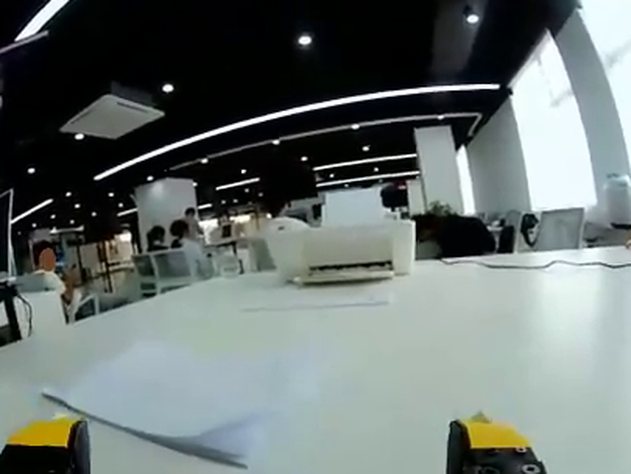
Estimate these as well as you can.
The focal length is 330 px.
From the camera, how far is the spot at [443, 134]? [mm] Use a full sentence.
The spot at [443, 134] lies at roughly 5414 mm from the camera.
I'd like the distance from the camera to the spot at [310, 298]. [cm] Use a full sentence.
Along the camera's viewing axis, the spot at [310, 298] is 71.2 cm out.
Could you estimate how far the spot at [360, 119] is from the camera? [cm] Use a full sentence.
The depth of the spot at [360, 119] is 515.6 cm.
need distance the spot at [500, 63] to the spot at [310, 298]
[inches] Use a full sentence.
The direct distance between the spot at [500, 63] and the spot at [310, 298] works out to 173.1 in.
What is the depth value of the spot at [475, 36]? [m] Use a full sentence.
From where the picture was taken, the spot at [475, 36] is about 2.883 m away.
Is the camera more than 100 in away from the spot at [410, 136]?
Yes.
